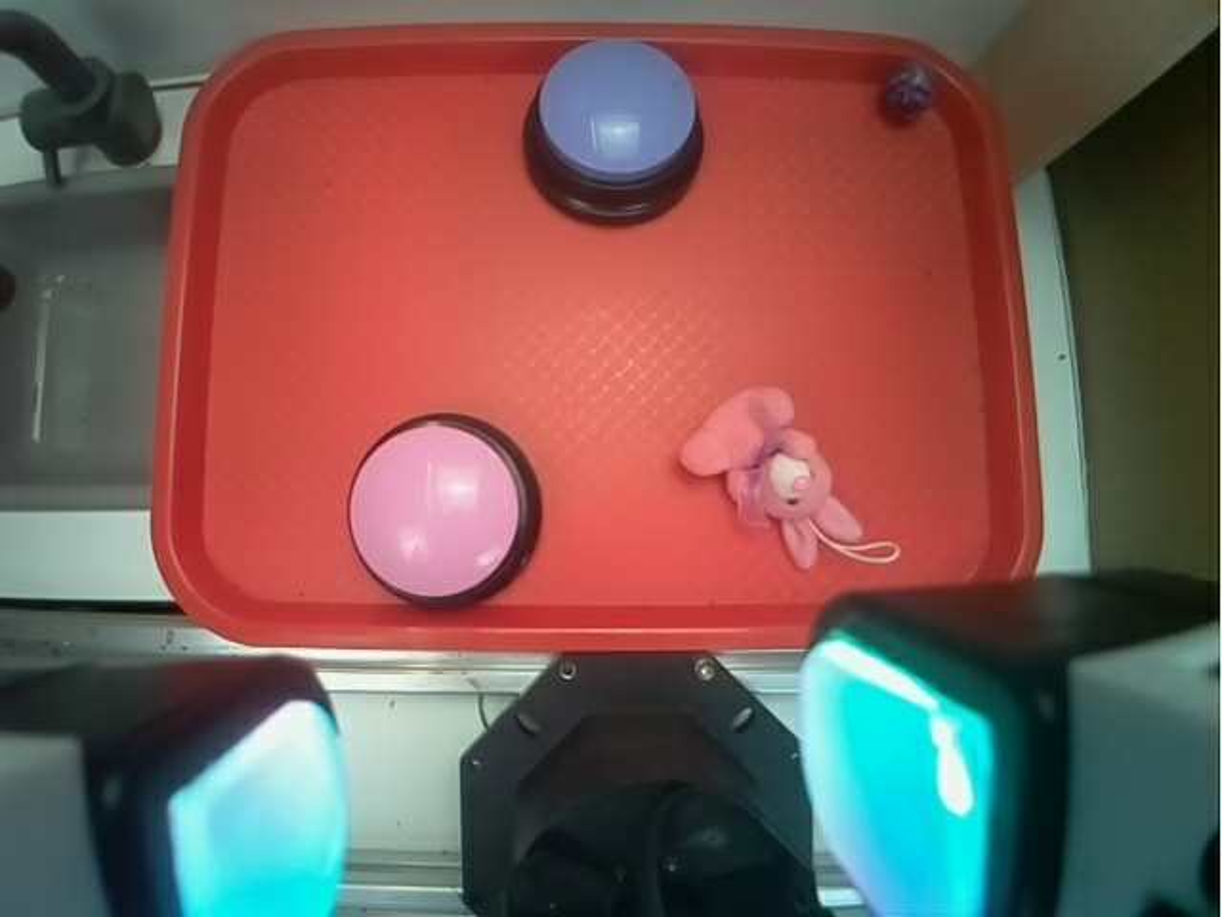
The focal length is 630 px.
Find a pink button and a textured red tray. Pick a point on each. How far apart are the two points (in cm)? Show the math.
Pink button: at (443, 509), depth ≈ 25.8 cm
Textured red tray: at (289, 249), depth ≈ 30.3 cm
Offset across the image ≈ 15.2 cm
Depth offset = 30.3 − 25.8 = 4.5 cm
Total distance = √(offset across the image² + depth offset²) = √(15.2² + 4.5²) = 15.9 cm
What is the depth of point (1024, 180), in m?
0.306
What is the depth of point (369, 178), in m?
0.307
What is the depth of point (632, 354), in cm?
30.0
